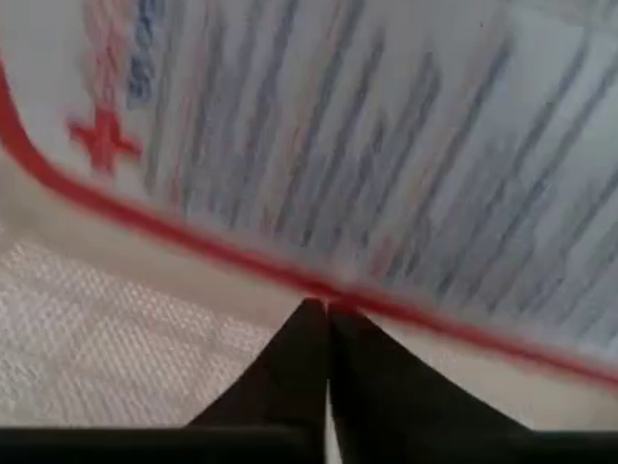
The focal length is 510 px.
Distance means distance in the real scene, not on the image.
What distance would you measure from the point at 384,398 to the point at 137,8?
6.4cm

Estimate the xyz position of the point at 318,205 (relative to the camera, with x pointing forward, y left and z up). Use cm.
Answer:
(8.7, -0.1, 0.5)

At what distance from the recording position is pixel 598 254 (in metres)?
0.085

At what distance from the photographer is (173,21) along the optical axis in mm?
72

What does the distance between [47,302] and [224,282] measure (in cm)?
6.2

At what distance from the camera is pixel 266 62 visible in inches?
2.90

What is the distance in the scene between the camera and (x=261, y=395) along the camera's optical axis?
0.065 m

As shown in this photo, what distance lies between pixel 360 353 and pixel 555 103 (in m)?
0.046

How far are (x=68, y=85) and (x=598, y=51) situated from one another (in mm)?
78

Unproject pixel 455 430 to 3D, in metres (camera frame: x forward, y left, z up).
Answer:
(0.057, -0.016, -0.022)

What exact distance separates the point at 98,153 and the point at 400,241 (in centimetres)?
5.5

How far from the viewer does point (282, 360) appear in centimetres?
7.6

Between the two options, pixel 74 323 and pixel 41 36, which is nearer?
pixel 41 36

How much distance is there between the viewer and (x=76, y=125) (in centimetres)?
8.5

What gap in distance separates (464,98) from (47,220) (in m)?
0.159

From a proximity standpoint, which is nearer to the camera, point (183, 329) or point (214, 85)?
point (214, 85)

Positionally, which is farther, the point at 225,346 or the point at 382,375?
the point at 225,346

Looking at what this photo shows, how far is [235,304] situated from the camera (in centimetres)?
19.0

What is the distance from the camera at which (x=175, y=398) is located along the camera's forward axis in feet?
0.548

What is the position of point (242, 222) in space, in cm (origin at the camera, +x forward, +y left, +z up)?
(9.2, 1.2, 0.2)

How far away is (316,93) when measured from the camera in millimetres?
75
